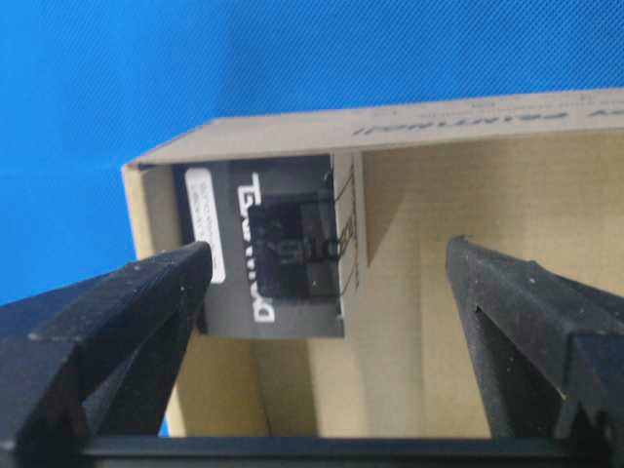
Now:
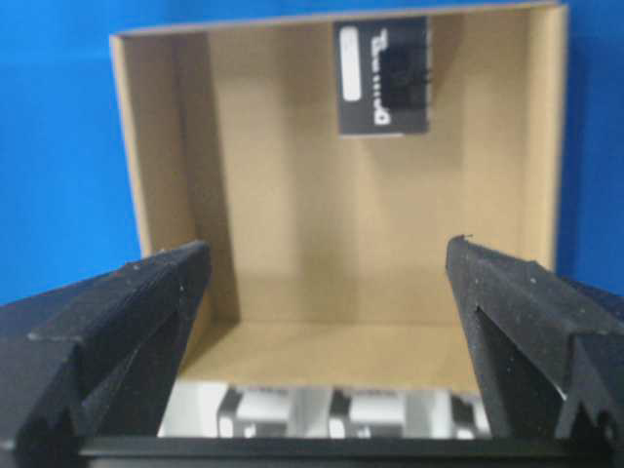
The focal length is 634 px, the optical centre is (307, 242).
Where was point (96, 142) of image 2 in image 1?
hidden
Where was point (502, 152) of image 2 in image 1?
out of view
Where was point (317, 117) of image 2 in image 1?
hidden
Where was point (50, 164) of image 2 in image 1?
hidden
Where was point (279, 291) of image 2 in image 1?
out of view
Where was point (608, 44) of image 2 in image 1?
out of view
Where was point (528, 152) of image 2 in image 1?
out of view
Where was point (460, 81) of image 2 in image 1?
out of view
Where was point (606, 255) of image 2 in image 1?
out of view
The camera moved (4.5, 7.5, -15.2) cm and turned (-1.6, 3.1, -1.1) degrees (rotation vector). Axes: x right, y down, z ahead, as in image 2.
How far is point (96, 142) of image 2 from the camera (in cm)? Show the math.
In image 1: hidden, so can't triangulate
Depth ~ 41.2 cm
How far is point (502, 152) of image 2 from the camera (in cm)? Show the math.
In image 1: out of view, so can't triangulate
Depth ~ 37.7 cm
